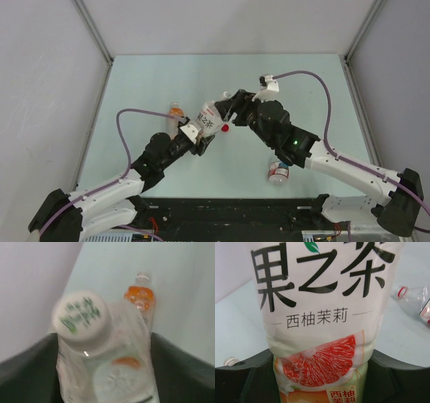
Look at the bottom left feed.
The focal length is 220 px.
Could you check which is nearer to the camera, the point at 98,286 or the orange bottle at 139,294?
the orange bottle at 139,294
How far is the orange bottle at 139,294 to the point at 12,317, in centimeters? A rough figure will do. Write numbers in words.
forty-four centimetres
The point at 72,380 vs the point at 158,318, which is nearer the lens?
the point at 72,380
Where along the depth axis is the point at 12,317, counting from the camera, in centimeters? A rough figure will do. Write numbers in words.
seventy-one centimetres
